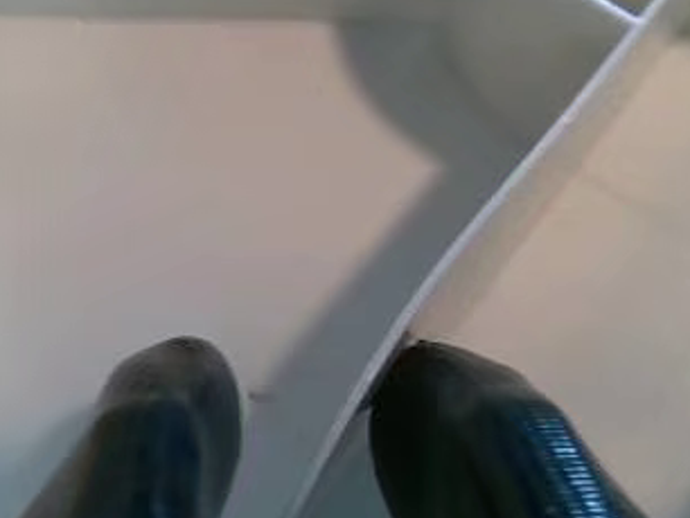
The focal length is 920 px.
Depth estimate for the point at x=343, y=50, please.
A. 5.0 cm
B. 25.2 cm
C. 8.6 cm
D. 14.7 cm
D. 14.7 cm
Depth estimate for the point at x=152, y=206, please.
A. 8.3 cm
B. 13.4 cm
B. 13.4 cm
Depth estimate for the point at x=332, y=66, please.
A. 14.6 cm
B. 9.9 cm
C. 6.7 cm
A. 14.6 cm
